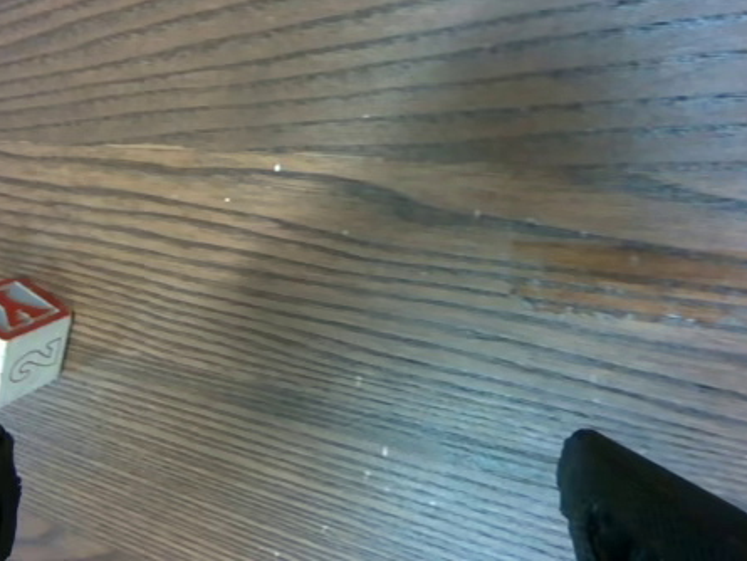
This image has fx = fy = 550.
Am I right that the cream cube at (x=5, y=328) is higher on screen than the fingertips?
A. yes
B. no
A
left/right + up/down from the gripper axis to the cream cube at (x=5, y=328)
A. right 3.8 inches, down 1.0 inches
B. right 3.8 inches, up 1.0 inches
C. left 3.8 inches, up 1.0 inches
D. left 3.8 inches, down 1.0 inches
D
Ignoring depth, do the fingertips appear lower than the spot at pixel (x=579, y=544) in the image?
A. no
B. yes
A
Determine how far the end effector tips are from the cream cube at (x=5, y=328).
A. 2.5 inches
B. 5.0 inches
B
